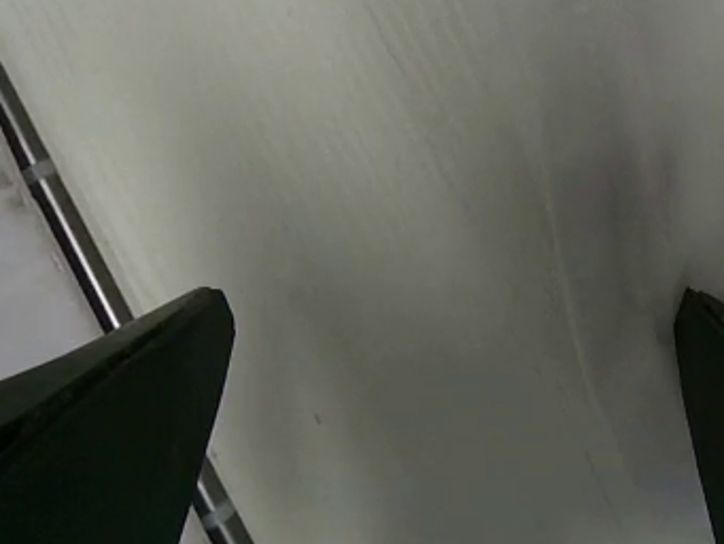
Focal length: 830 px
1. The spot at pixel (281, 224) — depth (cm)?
roughly 18.3 cm
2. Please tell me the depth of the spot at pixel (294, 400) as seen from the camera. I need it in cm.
roughly 19.7 cm
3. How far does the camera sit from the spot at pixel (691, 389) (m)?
roughly 0.137 m
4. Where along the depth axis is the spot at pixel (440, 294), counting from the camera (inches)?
roughly 6.7 in
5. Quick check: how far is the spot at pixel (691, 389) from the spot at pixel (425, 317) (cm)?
roughly 5.7 cm
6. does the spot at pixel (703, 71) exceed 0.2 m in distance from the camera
nope
